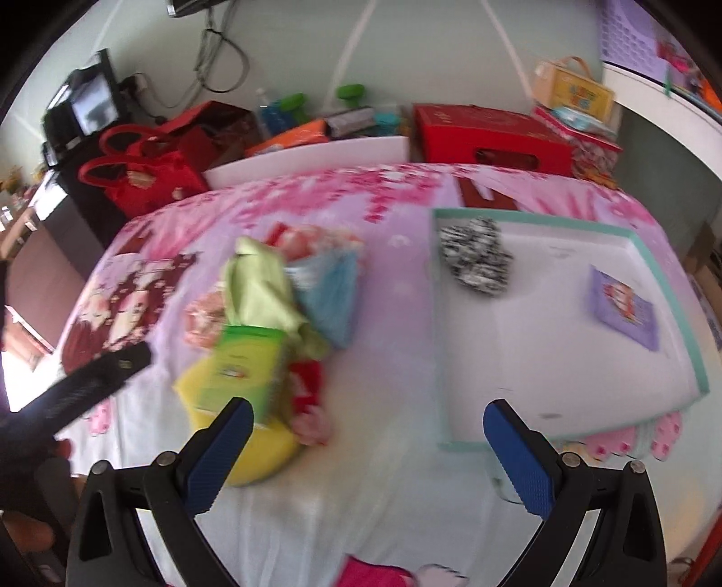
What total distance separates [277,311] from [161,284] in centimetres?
26.3

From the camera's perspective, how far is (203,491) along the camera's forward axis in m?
0.060

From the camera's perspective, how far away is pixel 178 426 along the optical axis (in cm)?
18.7

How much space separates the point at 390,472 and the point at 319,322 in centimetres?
11.1

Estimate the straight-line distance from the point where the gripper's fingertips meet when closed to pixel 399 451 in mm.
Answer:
67

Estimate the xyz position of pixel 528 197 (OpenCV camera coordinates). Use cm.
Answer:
(22.7, -17.0, 31.3)

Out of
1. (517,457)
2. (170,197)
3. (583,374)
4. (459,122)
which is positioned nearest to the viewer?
(517,457)

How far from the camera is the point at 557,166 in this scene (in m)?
0.410

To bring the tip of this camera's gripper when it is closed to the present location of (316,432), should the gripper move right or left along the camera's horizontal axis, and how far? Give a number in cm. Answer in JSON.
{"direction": "left", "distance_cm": 3.2}

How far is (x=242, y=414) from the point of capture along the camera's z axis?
0.093 metres

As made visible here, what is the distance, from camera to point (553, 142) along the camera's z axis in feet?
1.246

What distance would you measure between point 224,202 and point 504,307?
1.471 ft

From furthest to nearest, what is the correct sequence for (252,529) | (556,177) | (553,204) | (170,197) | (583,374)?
(170,197) > (556,177) > (553,204) > (583,374) > (252,529)

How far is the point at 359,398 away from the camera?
0.631ft

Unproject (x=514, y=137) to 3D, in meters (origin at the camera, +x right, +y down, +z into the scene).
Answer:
(0.288, -0.351, 0.395)

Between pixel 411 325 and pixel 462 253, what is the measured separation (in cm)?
7.6

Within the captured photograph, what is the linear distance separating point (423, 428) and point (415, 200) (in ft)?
0.896

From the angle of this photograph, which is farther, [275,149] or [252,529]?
[275,149]

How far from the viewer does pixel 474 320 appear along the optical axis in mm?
216

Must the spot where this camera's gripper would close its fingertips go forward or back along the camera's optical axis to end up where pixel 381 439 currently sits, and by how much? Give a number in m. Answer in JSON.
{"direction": "forward", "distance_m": 0.044}

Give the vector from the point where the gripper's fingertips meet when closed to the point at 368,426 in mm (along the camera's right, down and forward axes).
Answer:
(1, 37, 51)

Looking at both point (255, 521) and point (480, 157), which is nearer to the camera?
point (255, 521)

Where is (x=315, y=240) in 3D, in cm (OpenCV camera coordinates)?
(-4.0, -6.2, 21.2)

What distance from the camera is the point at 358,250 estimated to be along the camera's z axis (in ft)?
0.787

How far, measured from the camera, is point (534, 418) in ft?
0.532

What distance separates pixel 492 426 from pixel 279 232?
9.85 inches
